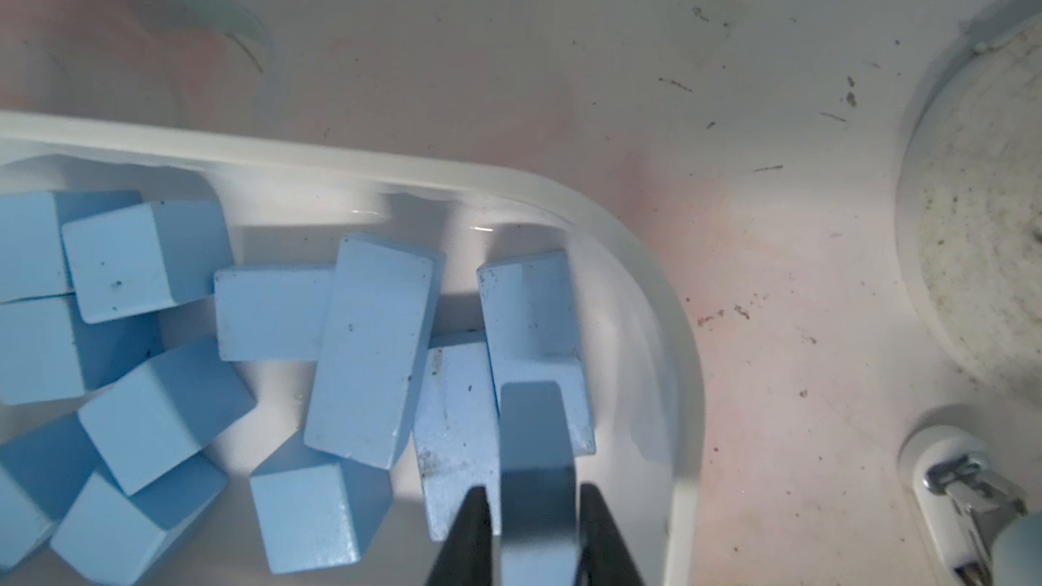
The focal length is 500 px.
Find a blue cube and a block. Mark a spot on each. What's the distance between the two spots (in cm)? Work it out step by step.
Blue cube: at (321, 496), depth ≈ 15.1 cm
Block: at (385, 291), depth ≈ 14.4 cm
Difference in the image plane ≈ 6.3 cm
Depth difference = 15.1 − 14.4 = 0.7 cm
Total distance = √(difference in the image plane² + depth difference²) = √(6.3² + 0.7²) = 6.3 cm
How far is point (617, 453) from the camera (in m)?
0.17
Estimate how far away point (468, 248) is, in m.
0.17
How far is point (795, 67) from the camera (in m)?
0.16
